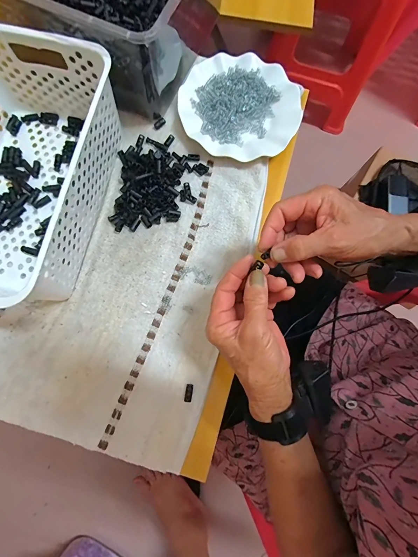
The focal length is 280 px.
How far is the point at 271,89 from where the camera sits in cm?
42.7

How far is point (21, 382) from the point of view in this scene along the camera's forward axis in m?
0.347

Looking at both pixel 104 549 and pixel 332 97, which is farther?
pixel 332 97

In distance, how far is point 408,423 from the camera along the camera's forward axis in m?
0.273

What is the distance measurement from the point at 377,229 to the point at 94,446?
0.389 metres

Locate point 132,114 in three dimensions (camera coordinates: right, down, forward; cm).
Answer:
(-11.8, -25.3, 42.6)

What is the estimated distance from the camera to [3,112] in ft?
1.317

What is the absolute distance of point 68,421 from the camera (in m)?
0.338

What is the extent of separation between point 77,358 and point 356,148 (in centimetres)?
114.0

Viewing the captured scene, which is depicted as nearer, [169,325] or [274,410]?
[274,410]

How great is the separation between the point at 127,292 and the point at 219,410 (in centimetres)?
19.6

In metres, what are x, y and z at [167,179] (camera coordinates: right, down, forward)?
(-0.060, -0.144, 0.400)

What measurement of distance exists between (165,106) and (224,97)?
3.58 inches

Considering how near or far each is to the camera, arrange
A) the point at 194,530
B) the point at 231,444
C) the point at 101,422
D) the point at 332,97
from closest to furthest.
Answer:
the point at 101,422 → the point at 231,444 → the point at 194,530 → the point at 332,97

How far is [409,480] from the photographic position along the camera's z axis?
0.782ft

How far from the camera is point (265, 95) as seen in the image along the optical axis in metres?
0.428

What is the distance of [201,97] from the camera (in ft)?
1.387

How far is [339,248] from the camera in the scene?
24.6cm

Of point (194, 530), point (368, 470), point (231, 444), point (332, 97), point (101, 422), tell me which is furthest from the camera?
point (332, 97)

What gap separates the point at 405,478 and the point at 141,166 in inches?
17.83

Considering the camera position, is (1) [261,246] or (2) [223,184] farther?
(2) [223,184]

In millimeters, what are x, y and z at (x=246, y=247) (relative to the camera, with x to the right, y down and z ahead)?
(54, -44, 389)

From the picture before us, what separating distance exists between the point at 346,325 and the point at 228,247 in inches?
9.03
